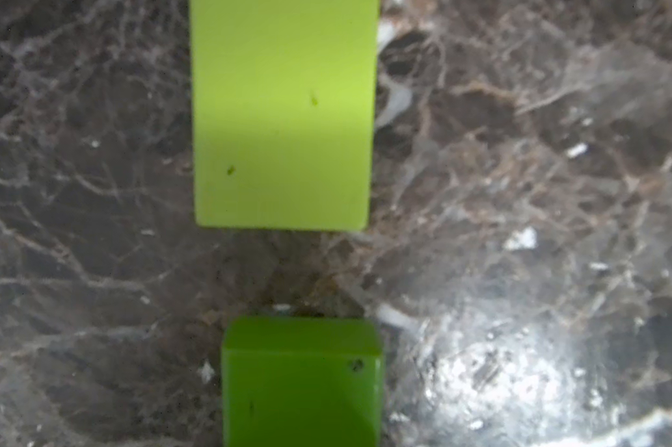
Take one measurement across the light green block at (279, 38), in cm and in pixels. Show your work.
Physical size ≈ 2.9 cm
Opposite edges: (191, 38), (375, 38)
Size in pixels = 375 − 191 = 184 px
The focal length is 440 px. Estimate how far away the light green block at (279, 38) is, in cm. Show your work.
Depth = focal length × physical size / size in pixels = 440 × 2.9 / 184 = 6.9 cm
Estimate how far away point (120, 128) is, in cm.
8.8
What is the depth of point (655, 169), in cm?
8.3
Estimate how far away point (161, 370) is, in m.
0.10
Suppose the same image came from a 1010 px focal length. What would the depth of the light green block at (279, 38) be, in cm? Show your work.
Depth = focal length × physical size / size in pixels = 1010 × 2.9 / 184 = 15.9 cm
